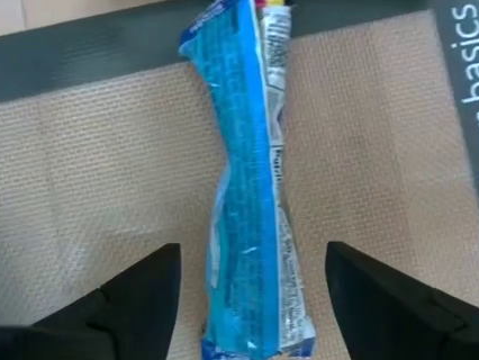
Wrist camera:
For the jaws to reach the blue bar near x=247, y=194, they need to travel 0.3cm left, 1.9cm up and 0.8cm forward.
